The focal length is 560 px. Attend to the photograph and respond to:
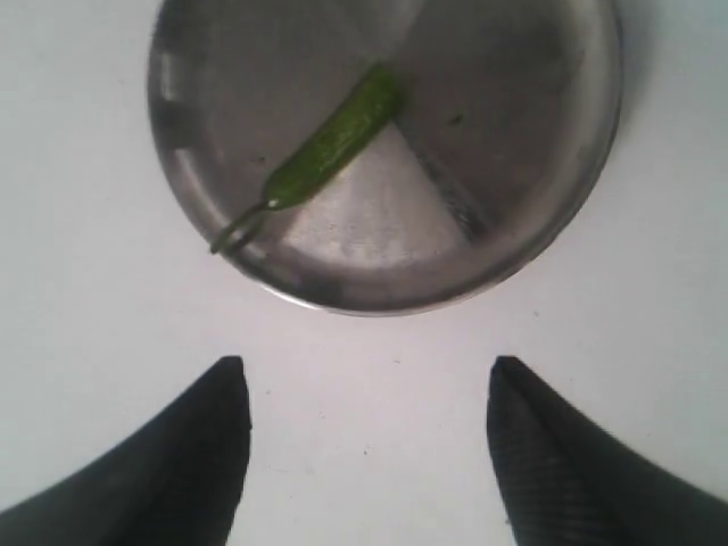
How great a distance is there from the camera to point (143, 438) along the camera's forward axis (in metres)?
0.09

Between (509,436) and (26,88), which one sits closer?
(509,436)

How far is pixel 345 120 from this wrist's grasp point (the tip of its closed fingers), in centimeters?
21.2

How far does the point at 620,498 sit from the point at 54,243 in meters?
0.38

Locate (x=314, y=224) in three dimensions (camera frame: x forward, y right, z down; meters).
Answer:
(0.335, -0.028, -0.014)

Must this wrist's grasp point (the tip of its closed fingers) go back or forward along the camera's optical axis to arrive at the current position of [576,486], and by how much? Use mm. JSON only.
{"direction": "back", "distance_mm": 44}

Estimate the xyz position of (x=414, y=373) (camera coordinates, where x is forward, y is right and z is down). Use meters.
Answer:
(0.334, 0.031, 0.075)

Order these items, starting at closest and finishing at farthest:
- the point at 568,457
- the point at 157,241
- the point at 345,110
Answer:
the point at 568,457
the point at 345,110
the point at 157,241

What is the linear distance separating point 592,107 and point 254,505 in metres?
0.31

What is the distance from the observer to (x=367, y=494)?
1.134 ft

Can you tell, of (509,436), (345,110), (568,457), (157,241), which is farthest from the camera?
(157,241)

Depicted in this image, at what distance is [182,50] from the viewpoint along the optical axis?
13.10 inches

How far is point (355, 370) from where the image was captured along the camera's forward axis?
13.41 inches

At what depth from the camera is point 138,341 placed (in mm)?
365

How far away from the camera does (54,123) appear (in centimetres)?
36.4

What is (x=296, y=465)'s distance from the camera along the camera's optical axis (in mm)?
353

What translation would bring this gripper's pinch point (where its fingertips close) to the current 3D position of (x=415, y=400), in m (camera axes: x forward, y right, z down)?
(0.216, 0.031, 0.060)

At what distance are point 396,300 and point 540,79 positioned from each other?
14.5 cm

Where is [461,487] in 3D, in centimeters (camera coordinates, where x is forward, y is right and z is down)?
(33.4, 5.9, 14.1)

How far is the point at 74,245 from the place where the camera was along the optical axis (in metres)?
0.37

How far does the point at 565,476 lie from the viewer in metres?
0.08

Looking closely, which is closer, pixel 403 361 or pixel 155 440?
pixel 155 440

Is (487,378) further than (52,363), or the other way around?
(52,363)

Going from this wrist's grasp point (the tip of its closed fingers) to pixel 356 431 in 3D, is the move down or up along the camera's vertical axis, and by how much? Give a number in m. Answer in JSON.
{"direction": "down", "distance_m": 0.080}

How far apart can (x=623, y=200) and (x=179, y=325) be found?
27.4 centimetres

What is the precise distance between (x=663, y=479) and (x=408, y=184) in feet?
0.85

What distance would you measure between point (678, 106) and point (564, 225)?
85mm
